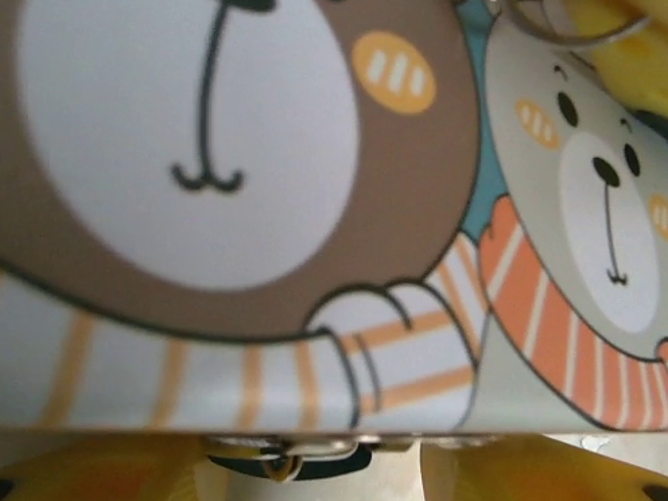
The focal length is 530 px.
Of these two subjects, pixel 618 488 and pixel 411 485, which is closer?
pixel 618 488

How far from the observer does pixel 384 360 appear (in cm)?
3.8

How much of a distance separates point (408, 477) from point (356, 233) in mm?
104

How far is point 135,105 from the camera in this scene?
0.105 feet

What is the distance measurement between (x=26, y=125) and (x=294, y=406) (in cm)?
2.3

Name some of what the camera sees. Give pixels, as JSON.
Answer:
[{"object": "padlock", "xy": [290, 455]}]

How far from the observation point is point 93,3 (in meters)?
0.031

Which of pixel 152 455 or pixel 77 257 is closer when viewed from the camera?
pixel 77 257

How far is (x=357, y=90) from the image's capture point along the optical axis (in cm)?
4.1

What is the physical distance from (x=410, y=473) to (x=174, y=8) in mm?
119

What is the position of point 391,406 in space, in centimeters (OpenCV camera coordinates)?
(0.4, 1.1, 3.8)

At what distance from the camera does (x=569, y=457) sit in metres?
0.073

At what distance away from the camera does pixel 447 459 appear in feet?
0.257

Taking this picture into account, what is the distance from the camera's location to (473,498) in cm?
6.6

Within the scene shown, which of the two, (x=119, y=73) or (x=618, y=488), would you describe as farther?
(x=618, y=488)

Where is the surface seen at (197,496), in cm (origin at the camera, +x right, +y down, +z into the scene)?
(-1.9, 3.4, 7.3)

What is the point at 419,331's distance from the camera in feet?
0.133

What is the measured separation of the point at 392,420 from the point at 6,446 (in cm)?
7.3
